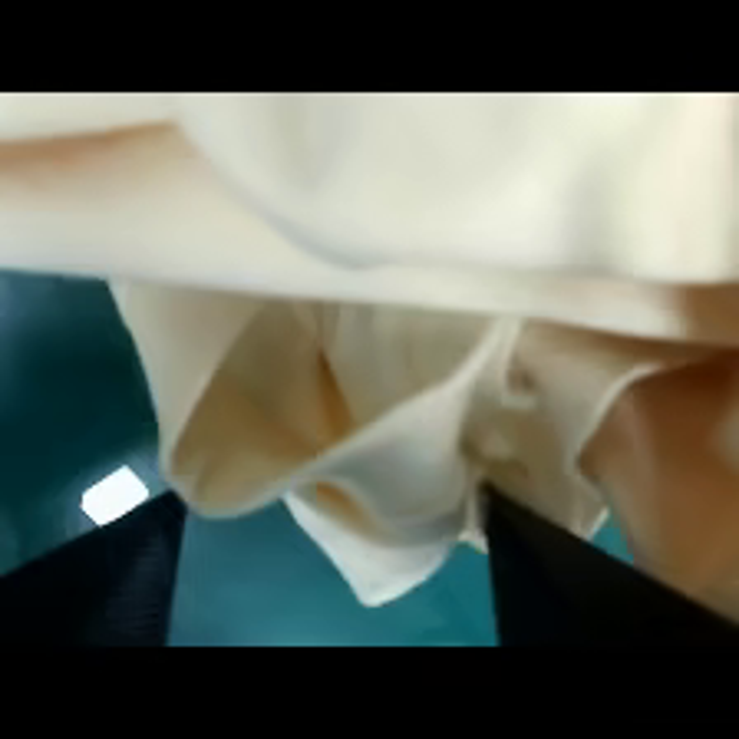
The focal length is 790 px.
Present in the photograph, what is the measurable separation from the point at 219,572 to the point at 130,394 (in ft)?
0.160

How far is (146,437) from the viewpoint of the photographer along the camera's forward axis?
15.8cm

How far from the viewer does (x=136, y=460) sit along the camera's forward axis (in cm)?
16.0

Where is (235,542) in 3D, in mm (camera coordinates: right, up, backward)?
(-24, -36, -176)

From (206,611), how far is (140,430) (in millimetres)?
49

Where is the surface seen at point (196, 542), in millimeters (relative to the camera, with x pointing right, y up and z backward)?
(-32, -35, -173)

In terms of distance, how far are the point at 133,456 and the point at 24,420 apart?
22mm

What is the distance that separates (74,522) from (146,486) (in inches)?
0.64

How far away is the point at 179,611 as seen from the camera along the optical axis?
0.579 feet

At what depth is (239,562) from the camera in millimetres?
178

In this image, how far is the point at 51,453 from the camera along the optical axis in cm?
15.6

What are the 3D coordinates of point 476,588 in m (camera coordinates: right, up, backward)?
(0.033, -0.052, -0.198)

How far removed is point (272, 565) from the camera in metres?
0.181

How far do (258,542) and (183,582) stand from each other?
0.061ft

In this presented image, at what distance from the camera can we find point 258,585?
0.182 metres

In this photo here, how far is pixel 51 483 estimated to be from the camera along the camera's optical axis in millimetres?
158

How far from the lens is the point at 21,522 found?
0.158 m
